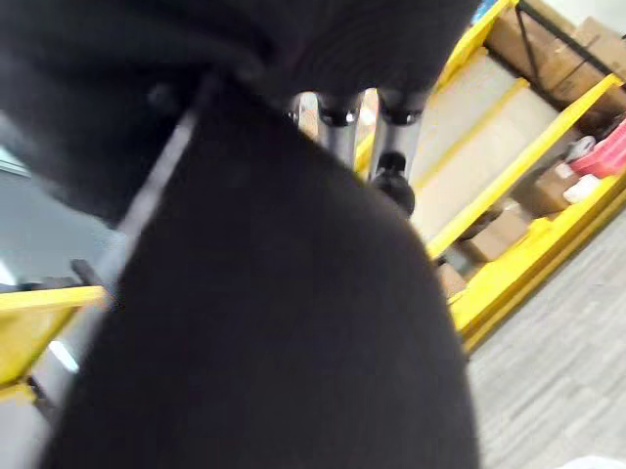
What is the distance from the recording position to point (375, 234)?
6.4 centimetres

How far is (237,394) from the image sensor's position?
0.131 ft

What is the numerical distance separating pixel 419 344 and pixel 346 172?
0.038 metres

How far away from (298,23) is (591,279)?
1.704 meters

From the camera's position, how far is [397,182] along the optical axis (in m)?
0.115

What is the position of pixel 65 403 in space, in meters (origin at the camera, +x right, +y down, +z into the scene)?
(-0.028, 0.019, 0.038)

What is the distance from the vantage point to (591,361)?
944mm

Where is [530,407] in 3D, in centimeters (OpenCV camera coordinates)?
(74.5, 50.9, 98.6)

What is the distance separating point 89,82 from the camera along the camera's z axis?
0.050 meters

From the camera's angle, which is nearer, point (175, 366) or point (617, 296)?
point (175, 366)

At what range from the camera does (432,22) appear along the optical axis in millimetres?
61

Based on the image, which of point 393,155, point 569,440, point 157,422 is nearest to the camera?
point 157,422

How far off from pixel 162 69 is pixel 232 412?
2.10 inches

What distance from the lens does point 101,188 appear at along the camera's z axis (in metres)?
0.063

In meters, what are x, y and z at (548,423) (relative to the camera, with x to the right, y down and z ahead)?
(0.728, 0.508, 0.891)

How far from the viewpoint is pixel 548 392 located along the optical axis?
98.1 centimetres

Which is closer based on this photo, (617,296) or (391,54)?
(391,54)

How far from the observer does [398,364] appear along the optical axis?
0.056 m

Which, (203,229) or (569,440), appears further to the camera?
(569,440)

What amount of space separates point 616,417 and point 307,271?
1.130 m

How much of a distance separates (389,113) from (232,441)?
0.319 feet

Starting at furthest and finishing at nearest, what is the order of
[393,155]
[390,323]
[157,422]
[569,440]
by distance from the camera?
[569,440] → [393,155] → [390,323] → [157,422]

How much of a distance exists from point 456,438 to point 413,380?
14 mm
